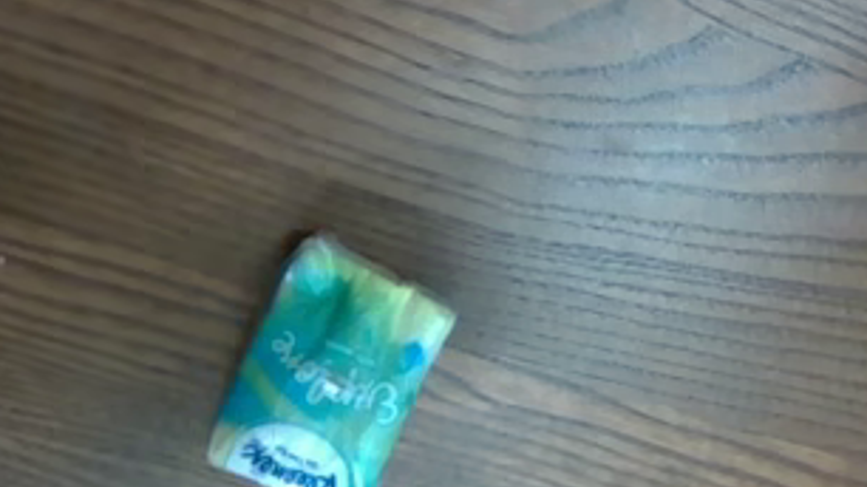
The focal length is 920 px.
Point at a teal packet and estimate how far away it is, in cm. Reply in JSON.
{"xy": [352, 332], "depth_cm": 26.3}
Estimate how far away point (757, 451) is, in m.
0.321
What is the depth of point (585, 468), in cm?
31.5
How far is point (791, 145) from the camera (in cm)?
29.6
